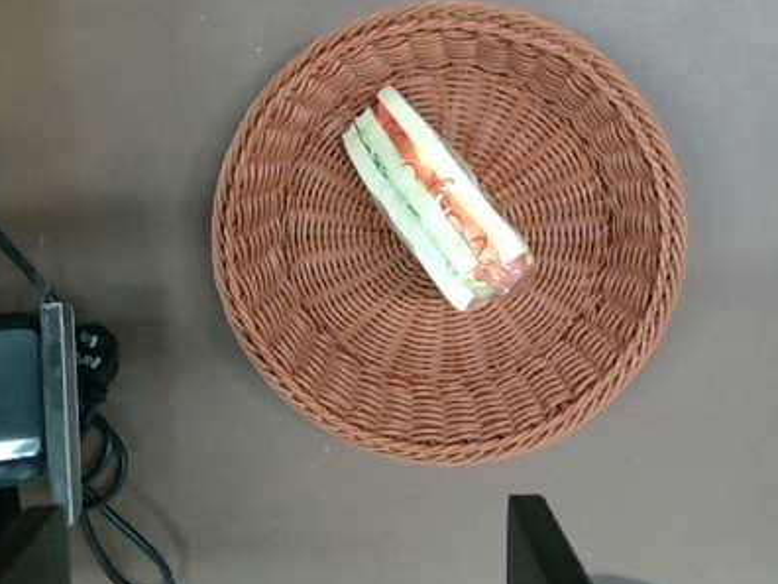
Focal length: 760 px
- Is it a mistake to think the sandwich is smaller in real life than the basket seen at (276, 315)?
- no
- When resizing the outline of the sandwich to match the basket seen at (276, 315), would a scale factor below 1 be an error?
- yes
